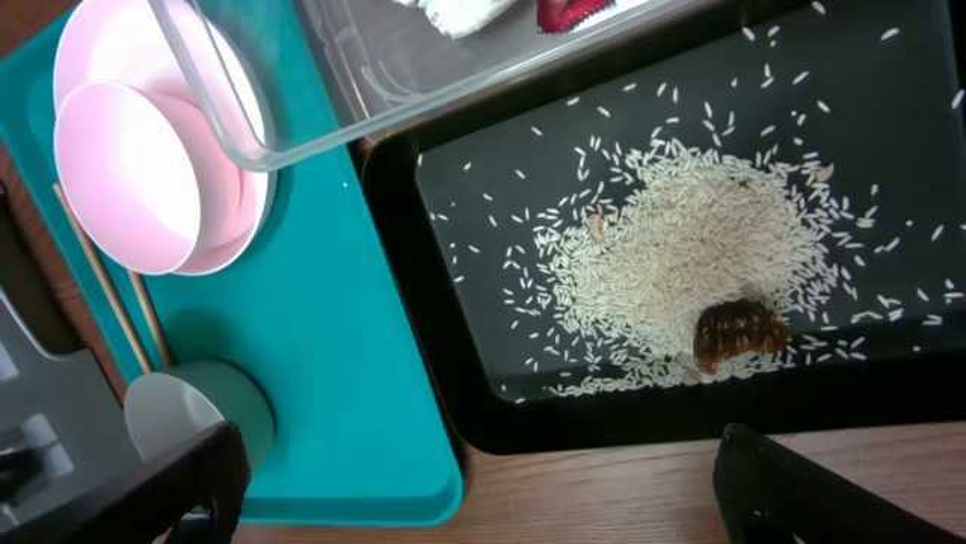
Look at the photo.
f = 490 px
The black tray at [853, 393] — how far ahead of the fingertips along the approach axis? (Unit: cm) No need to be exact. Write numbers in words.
Eleven centimetres.
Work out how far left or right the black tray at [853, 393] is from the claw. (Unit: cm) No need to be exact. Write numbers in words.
Seventeen centimetres to the right.
